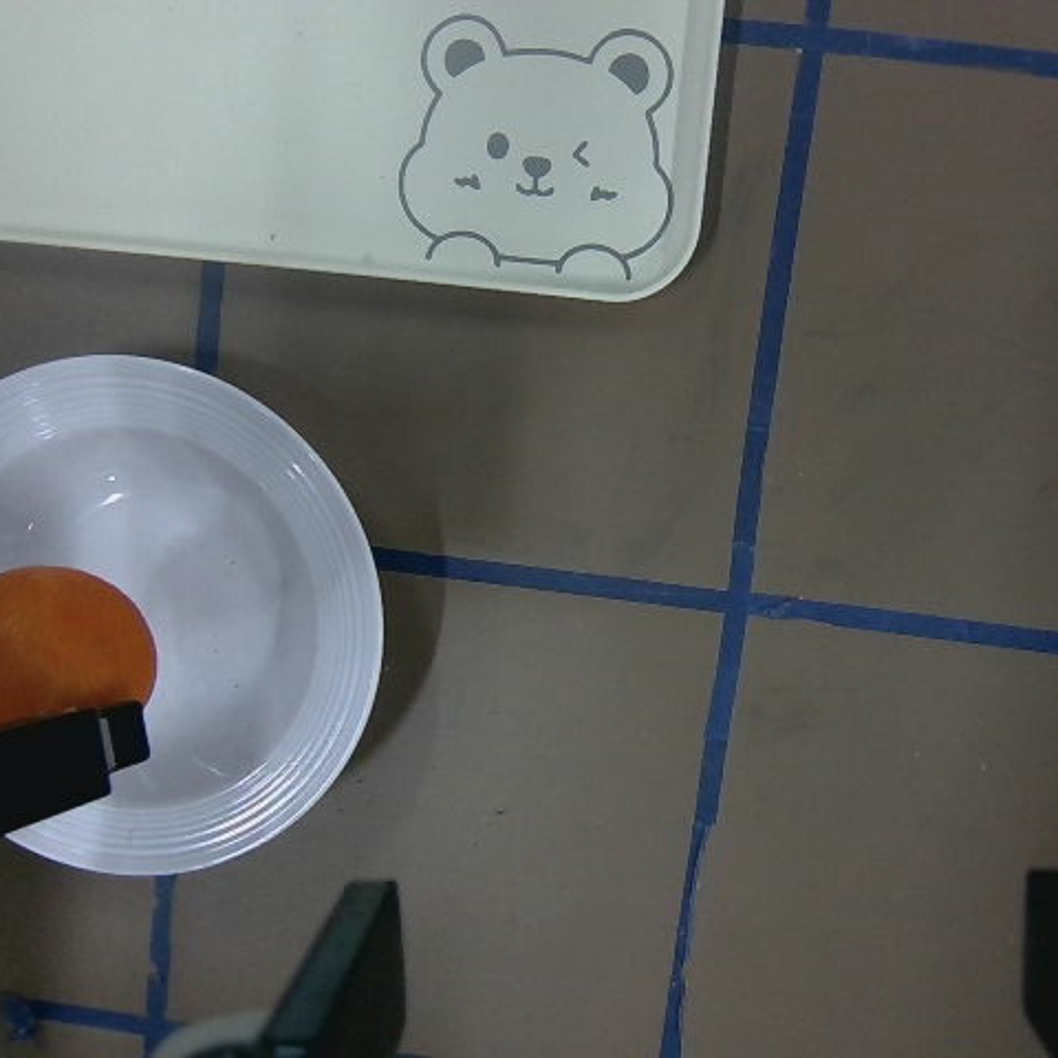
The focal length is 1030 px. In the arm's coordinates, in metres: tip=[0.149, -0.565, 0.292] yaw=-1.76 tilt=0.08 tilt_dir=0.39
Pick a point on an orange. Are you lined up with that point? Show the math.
Orange: at (45, 640)
Where the gripper would land: (689, 628)
Gap right in the picture ≈ -0.227 m
Gap up in the picture ≈ 0.015 m
Picture right, in the arm's axes = (cos(yaw), sin(yaw)) = (cos(-1.76), sin(-1.76)) = (-0.188, -0.982)
Picture up, in the arm's axes = (-sin(yaw), cos(yaw)) = (0.982, -0.188)
Move = gap right * picture right + gap up * picture up = -0.227 * (-0.188, -0.982) + 0.015 * (0.982, -0.188) = (0.057, 0.220) m
Target = tip + move = (0.149, -0.565) + (0.057, 0.220) = (0.206, -0.345) m
Distance to move = sqrt(0.057^2 + 0.220^2) = 0.227 m
Lined up (within 0.02 m)? 0.227 >= 0.02, so no
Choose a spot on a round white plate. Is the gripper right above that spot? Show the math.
Round white plate: at (133, 472)
Where the gripper would land: (689, 628)
Gap right in the picture ≈ -0.237 m
Gap up in the picture ≈ 0.075 m
Picture right, in the arm's axes = (cos(yaw), sin(yaw)) = (cos(-1.76), sin(-1.76)) = (-0.188, -0.982)
Picture up, in the arm's axes = (-sin(yaw), cos(yaw)) = (0.982, -0.188)
Move = gap right * picture right + gap up * picture up = -0.237 * (-0.188, -0.982) + 0.075 * (0.982, -0.188) = (0.118, 0.219) m
Target = tip + move = (0.149, -0.565) + (0.118, 0.219) = (0.267, -0.346) m
Distance to move = sqrt(0.118^2 + 0.219^2) = 0.249 m
Lined up (within 0.02 m)? 0.249 >= 0.02, so no
